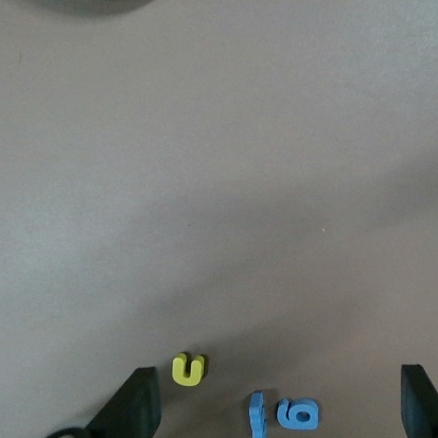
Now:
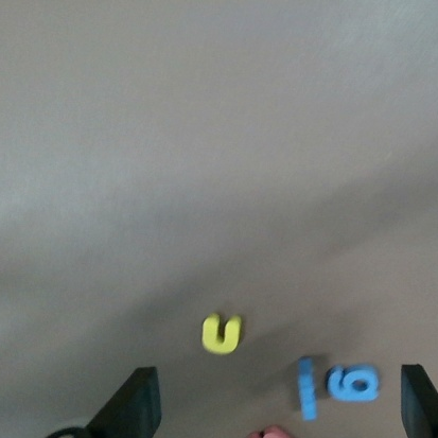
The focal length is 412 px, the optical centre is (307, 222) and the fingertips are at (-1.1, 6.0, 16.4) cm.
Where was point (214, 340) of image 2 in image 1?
[182, 375]
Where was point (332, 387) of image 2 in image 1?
[280, 417]
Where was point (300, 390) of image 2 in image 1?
[251, 420]
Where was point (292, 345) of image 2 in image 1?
[247, 381]
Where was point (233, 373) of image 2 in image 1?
[197, 403]
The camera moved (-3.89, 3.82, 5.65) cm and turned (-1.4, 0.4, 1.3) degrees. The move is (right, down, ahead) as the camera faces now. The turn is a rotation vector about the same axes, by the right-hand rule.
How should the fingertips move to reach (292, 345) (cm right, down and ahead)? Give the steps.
Same point in image 1: (247, 381)
Lens distortion: small
Corrected for the turn = (247, 381) rotated by (1.4, -0.4, -1.3) degrees = (248, 371)
Parallax in x = 248 − 292 = -44 px
Pixels from centre = 248 − 307 = -59 px
Depth = (focal length × move right − pixels from centre × move ahead) ÷ parallax = (412 × (-3.89) − (-59) × 5.65) ÷ (-44) = (-1602.68 − (-333.35)) ÷ (-44) = -1269.33 ÷ (-44) = 28.8 cm
Right of the camera = (x − centre x) × depth ÷ focal length = (292 − 307) × 28.8 ÷ 412 = -1.0 cm
Down from the camera = (y − centre y) × depth ÷ focal length = (345 − 222) × 28.8 ÷ 412 = 8.6 cm
Offset = (right, down, depth) − fingertips = (-1.0, 8.6, 28.8) − (-1.1, 6.0, 16.4) = (0.1, 2.6, 12.4) cm
Between the fingers? no
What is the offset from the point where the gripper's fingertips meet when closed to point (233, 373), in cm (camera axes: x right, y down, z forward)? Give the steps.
Same point in image 1: (197, 403)
Lens distortion: small
Corrected for the turn = (197, 403) rotated by (1.4, -0.4, -1.3) degrees = (199, 394)
Parallax in x = 199 − 233 = -34 px
Pixels from centre = 199 − 307 = -108 px
Depth = (focal length × move right − pixels from centre × move ahead) ÷ parallax = (412 × (-3.89) − (-108) × 5.65) ÷ (-34) = (-1602.68 − (-610.2)) ÷ (-34) = -992.48 ÷ (-34) = 29.2 cm
Right of the camera ≈ -5.3 cm
Down from the camera ≈ 10.8 cm
Offset = (right, down, depth) − fingertips = (-5.3, 10.8, 29.2) − (-1.1, 6.0, 16.4) = (-4.2, 4.8, 12.8) cm
Between the fingers? no
